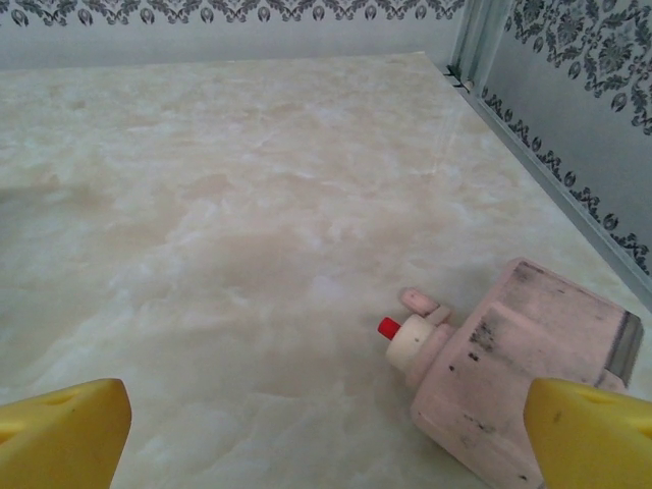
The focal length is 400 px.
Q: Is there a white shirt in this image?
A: No
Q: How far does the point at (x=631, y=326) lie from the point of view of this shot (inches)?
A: 6.3 inches
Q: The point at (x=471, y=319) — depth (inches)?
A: 6.4 inches
